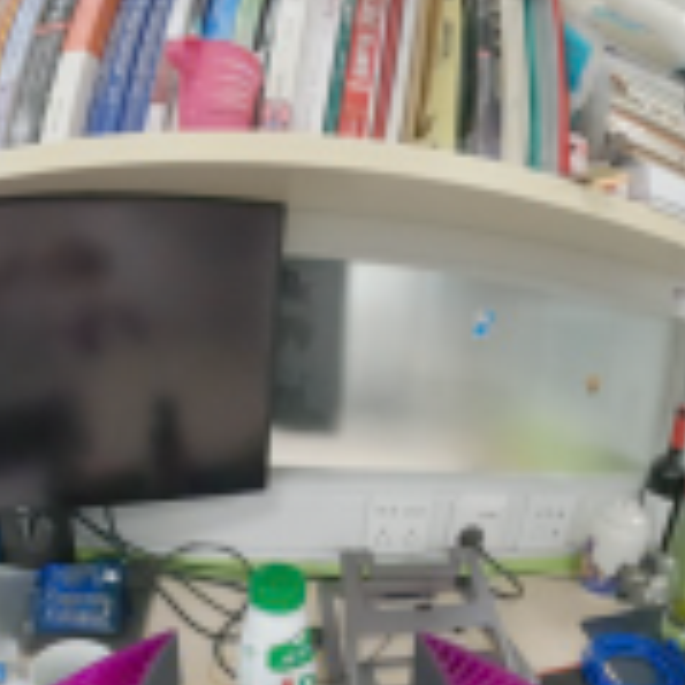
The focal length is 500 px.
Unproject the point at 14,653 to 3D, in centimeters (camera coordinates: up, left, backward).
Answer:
(-29.7, 32.7, -34.9)

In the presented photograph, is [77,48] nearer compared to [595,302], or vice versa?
[77,48]

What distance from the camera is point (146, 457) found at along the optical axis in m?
0.483

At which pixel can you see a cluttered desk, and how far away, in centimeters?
[566,578], 64.7 centimeters

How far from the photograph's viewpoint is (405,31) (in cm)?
36.3

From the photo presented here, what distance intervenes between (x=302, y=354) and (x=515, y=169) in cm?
34.8

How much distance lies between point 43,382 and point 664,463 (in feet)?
2.659

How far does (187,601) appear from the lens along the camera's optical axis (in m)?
0.545

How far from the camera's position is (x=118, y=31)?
0.378 meters

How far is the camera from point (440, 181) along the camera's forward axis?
1.140 ft

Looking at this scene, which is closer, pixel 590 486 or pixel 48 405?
pixel 48 405

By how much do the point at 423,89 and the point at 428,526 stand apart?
1.707 feet

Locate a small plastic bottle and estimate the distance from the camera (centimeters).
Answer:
(279,676), 28.9 centimeters

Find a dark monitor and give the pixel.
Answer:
[37, 354]

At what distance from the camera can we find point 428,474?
0.646m

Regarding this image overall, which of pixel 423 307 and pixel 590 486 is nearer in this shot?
pixel 423 307

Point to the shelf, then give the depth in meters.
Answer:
(279, 181), 0.392 meters

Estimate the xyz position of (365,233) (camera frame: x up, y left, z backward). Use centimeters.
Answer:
(13.0, -2.8, -58.4)

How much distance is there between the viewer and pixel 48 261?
409 mm

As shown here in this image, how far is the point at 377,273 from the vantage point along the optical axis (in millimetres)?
607

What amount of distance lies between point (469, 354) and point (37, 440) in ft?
1.692
